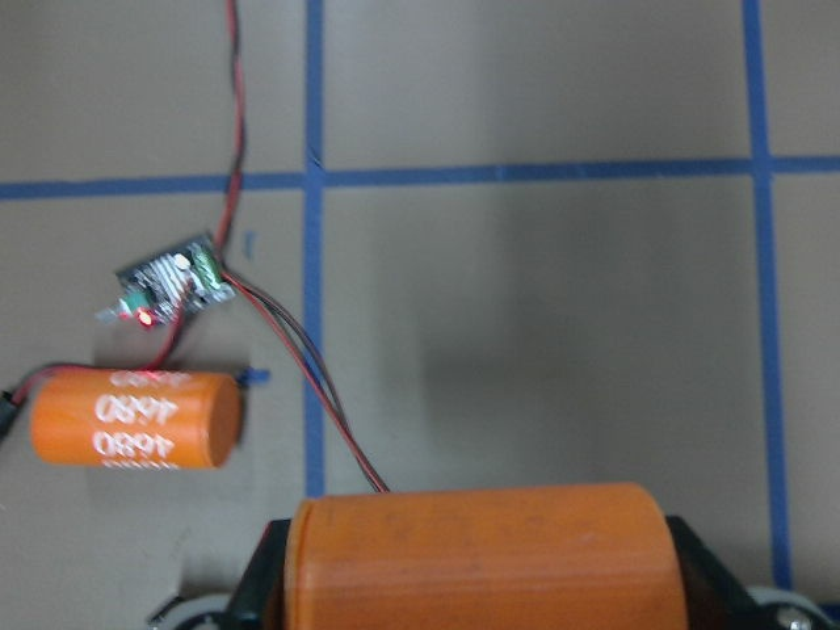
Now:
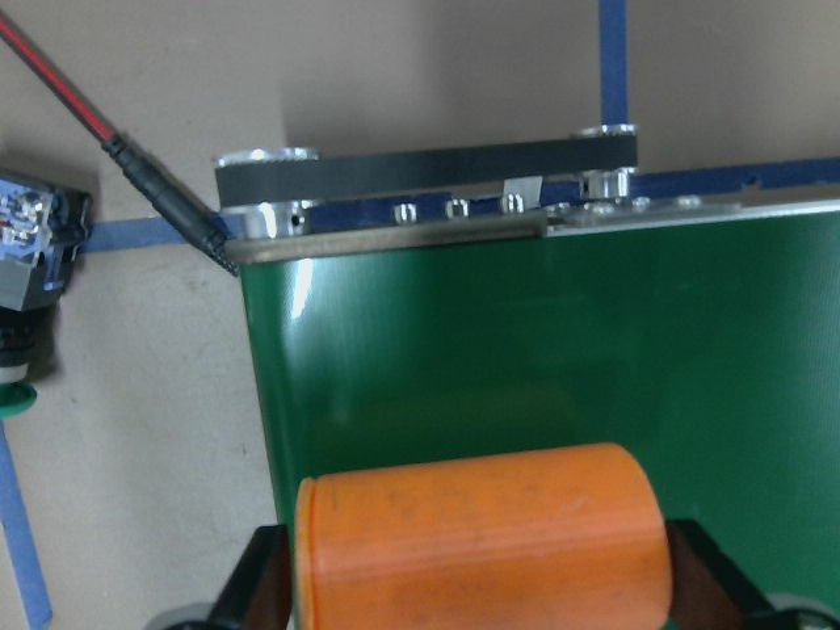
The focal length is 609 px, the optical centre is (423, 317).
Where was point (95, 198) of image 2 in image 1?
hidden
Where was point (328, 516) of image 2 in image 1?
moved
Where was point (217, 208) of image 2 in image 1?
hidden
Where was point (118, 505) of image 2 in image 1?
out of view
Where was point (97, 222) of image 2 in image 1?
hidden
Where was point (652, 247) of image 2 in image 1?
out of view
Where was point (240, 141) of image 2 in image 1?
hidden
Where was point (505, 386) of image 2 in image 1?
out of view
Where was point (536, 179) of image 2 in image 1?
hidden
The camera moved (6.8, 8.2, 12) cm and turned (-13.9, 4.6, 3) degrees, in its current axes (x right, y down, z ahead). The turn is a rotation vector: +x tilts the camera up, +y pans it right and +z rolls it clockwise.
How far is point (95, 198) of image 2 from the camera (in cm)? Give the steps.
Same point in image 1: hidden, so can't triangulate
Estimated depth ≈ 21.0 cm
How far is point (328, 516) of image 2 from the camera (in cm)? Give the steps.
Same point in image 1: it moved, so can't triangulate
Estimated depth ≈ 13.6 cm
